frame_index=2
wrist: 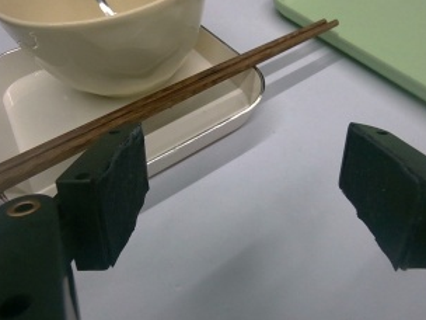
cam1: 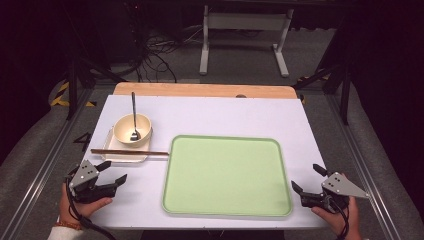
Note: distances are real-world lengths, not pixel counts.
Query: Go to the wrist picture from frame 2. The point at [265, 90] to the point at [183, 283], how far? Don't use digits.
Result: five inches
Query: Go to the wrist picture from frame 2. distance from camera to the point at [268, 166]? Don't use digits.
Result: six inches
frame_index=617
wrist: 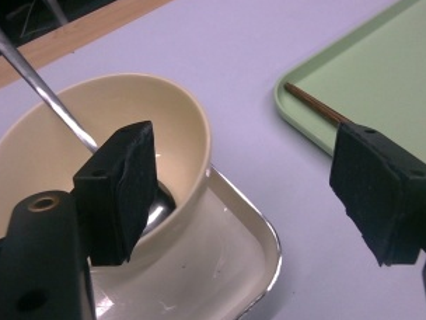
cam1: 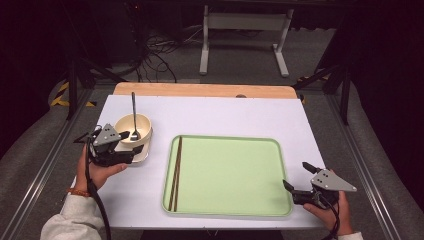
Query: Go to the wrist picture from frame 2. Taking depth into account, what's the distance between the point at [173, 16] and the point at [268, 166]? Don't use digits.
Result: four inches
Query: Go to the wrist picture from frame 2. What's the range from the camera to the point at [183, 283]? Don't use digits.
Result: five inches
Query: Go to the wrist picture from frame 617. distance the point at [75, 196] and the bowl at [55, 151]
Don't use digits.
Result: six inches
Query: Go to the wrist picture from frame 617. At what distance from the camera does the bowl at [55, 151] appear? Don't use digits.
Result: eight inches
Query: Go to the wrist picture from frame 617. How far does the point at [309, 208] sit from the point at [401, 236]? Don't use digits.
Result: five inches
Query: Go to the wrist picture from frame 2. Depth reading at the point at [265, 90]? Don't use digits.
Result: eight inches
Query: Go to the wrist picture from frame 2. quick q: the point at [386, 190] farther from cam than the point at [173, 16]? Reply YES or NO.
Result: NO
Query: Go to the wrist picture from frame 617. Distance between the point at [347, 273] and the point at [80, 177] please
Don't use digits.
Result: six inches
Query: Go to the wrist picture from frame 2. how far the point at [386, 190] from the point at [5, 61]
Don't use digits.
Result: ten inches
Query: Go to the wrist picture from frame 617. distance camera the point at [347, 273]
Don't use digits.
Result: seven inches
